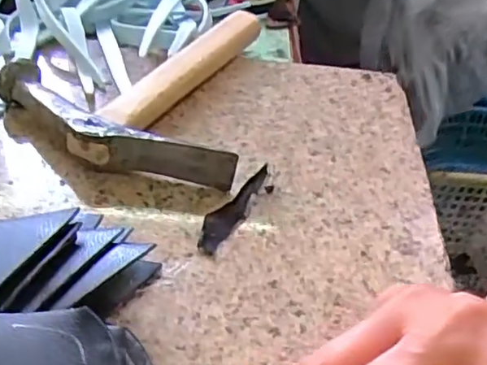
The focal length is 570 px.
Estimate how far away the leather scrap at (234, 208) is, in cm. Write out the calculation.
Endpoints: (267, 167), (197, 248)
Physical size ≈ 5.4 cm
Size in the image = √((267 - 197)² + (248 - 167)²) = 107 px
Distance from the camera = focal length × physical size / size in the image = 570 × 5.4 / 107 = 28.8 cm
